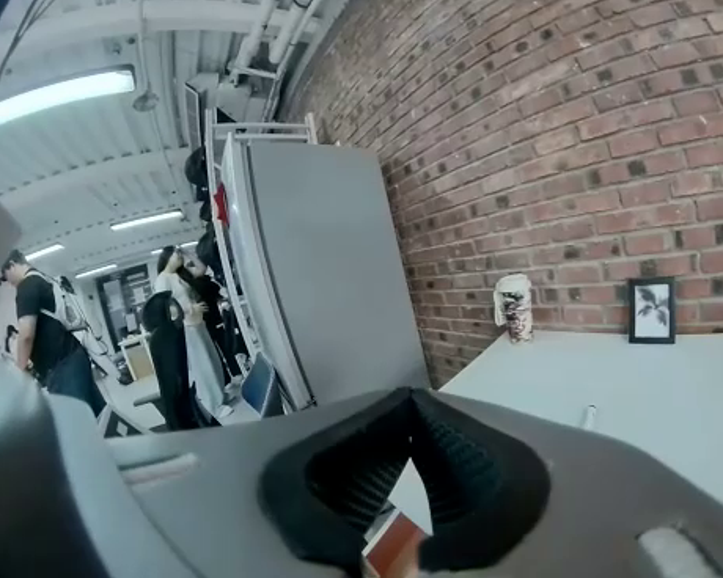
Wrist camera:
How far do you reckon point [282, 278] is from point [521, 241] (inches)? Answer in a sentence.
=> Point [282, 278] and point [521, 241] sit about 27.0 inches from each other.
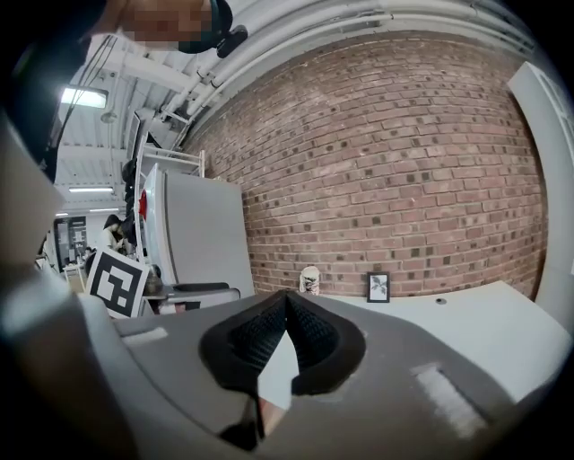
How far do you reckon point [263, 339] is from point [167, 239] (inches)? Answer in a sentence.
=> Point [263, 339] and point [167, 239] sit about 25.2 inches from each other.
